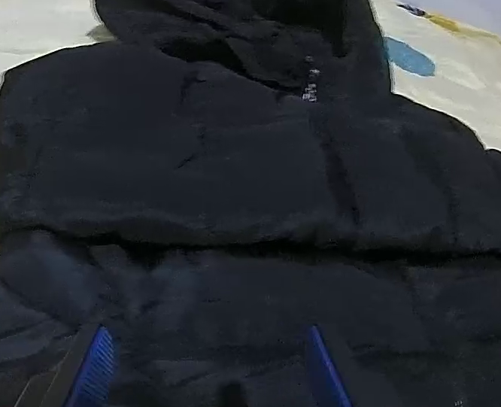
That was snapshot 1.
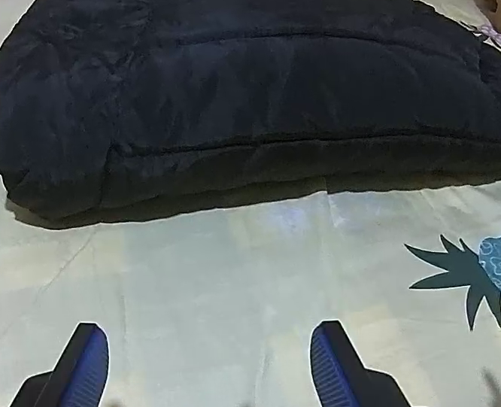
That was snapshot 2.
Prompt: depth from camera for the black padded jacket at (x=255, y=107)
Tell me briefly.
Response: About 0.289 metres from the camera.

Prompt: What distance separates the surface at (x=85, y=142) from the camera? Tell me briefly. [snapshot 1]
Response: Roughly 0.250 metres from the viewpoint.

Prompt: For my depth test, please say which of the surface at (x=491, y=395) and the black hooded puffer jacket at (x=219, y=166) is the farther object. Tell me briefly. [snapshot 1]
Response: The black hooded puffer jacket at (x=219, y=166) is farther.

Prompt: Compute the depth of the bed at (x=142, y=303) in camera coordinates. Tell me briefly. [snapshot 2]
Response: It's roughly 0.258 metres from the lens.

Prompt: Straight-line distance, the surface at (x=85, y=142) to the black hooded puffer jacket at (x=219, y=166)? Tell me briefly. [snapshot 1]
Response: They're about 0.082 metres apart.

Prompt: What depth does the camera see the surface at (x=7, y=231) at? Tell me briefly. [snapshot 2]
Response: 0.279 metres from the camera.

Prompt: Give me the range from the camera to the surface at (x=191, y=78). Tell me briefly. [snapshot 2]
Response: Approximately 0.282 metres.

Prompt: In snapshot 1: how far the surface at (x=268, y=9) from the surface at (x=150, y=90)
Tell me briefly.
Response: I'd say 0.255 metres.

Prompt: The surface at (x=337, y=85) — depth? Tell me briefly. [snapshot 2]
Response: Maybe 0.307 metres.

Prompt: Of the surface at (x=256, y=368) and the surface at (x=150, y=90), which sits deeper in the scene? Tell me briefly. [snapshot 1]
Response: Probably the surface at (x=150, y=90).

